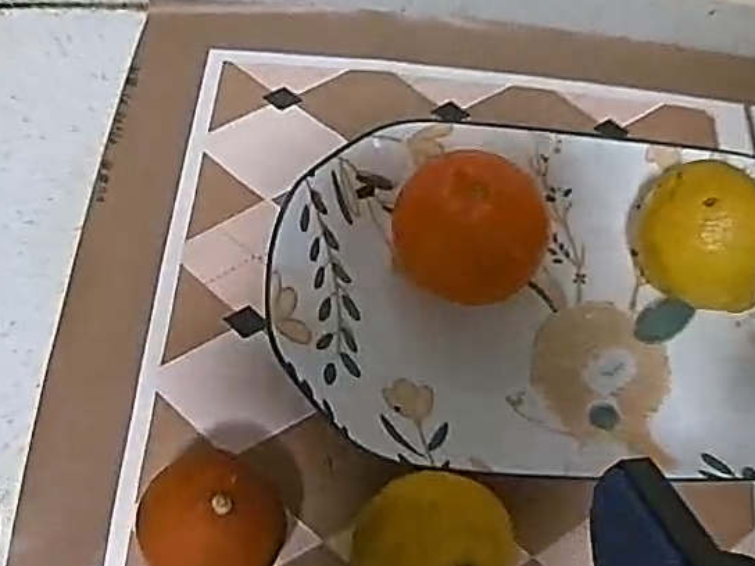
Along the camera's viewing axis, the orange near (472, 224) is 32.4 centimeters out.
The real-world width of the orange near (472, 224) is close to 6.3 centimeters.
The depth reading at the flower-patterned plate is 34.3 centimeters.
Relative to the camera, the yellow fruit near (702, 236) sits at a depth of 31.8 centimeters.
